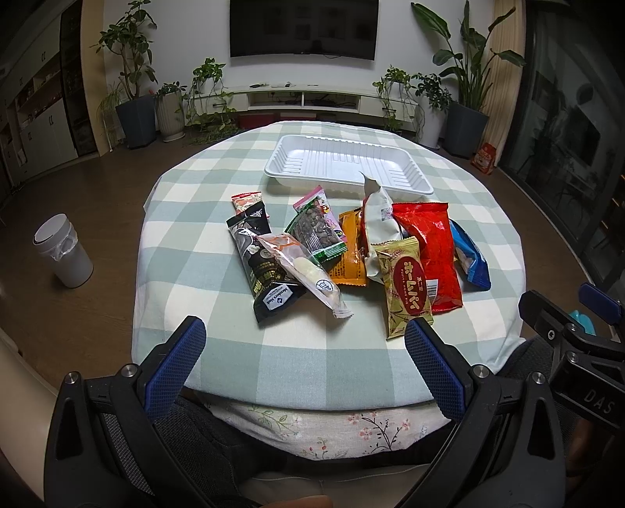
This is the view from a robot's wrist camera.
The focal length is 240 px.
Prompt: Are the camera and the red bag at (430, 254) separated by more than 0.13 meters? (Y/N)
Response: Y

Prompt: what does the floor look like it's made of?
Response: The floor looks like it's made of brown wood or a wood-look material.

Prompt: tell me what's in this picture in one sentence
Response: a pile of colorful snack packets and an empty white tray sit on a round table with a checkered cloth, with robot grippers in front and a living room with plants behind.

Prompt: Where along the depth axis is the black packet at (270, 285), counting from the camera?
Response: approximately 0.207 meters

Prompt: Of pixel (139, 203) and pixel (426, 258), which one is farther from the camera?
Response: pixel (139, 203)

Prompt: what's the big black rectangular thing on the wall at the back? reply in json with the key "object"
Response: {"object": "tv"}

